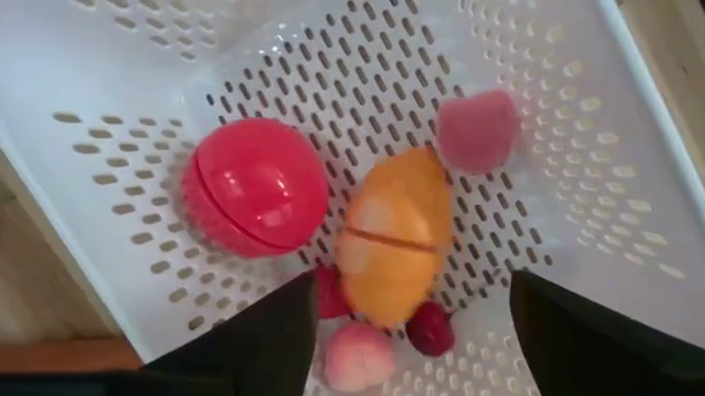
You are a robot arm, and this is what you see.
Q1. If this image were rotated 180 degrees, which side of the gripper would the red ball be on, left or right?
Options: right | left
A1. right

Q2. If you average the pixel positions of the orange fruit seen at (x=395, y=238) and the red ball, is the result to the left or right of the red ball?
Options: right | left
A2. right

